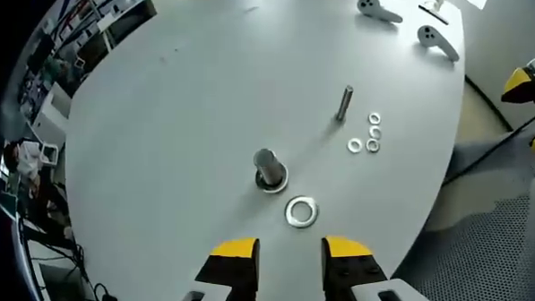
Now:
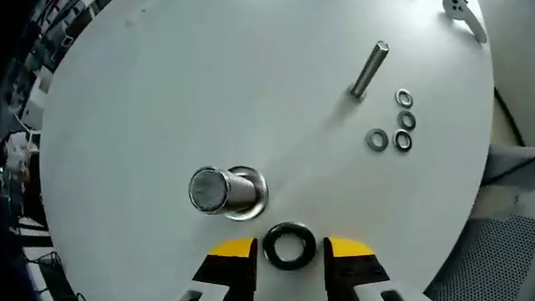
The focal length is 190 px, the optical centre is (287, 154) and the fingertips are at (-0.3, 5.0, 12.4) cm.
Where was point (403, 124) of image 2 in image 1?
[373, 136]
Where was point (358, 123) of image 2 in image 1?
[341, 138]
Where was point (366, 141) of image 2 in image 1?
[346, 149]
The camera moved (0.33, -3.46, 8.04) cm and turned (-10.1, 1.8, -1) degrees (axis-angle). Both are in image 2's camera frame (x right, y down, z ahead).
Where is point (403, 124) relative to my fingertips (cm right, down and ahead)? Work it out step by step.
Same point in image 1: (373, 136)
Lens distortion: too large to triangulate
Depth ≈ 14.2 cm
Right of the camera ≈ 10.1 cm
Down from the camera ≈ -2.6 cm
From the fingertips = (right, down, depth) − fingertips = (10.1, -2.6, 14.2) − (-0.3, 5.0, 12.4) = (10.4, -7.6, 1.8) cm
Between the fingers? no
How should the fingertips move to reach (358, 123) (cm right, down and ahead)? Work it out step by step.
Same point in image 1: (341, 138)
Lens distortion: too large to triangulate
Depth ≈ 14.2 cm
Right of the camera ≈ 5.6 cm
Down from the camera ≈ -2.5 cm
From the fingertips = (right, down, depth) − fingertips = (5.6, -2.5, 14.2) − (-0.3, 5.0, 12.4) = (5.9, -7.5, 1.8) cm
Between the fingers? no
